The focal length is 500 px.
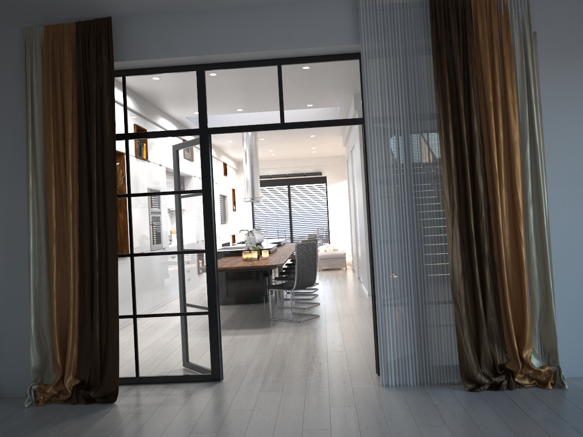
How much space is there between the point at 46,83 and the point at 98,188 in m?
0.98

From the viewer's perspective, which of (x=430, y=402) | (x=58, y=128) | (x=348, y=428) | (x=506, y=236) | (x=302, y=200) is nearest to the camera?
(x=348, y=428)

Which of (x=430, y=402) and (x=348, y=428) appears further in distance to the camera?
(x=430, y=402)

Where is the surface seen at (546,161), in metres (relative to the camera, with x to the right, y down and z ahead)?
(1.99, -0.34, 3.93)

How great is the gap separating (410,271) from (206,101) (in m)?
2.20

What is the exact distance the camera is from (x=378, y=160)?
398 centimetres

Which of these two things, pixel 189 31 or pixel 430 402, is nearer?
pixel 430 402

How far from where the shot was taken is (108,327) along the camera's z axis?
391cm

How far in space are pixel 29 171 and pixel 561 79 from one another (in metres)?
4.28

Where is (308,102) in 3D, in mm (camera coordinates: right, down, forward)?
(142, -874, 4272)

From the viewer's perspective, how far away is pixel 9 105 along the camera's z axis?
420cm

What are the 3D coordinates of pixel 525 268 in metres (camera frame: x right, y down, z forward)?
(1.74, 0.47, 3.77)

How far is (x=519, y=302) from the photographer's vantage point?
3.80 m

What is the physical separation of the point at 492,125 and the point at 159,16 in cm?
279

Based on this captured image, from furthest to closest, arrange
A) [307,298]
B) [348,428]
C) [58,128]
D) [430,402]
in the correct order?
[307,298]
[58,128]
[430,402]
[348,428]

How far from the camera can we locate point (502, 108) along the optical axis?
3.89 meters

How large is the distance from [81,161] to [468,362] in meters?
3.36

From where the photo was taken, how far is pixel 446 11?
390 cm

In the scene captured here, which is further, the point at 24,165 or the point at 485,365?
the point at 24,165

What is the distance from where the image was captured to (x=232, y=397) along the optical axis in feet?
12.6

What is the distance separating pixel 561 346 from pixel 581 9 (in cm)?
263

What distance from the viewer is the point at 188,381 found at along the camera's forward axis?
4266mm

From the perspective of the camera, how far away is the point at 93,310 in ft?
13.2
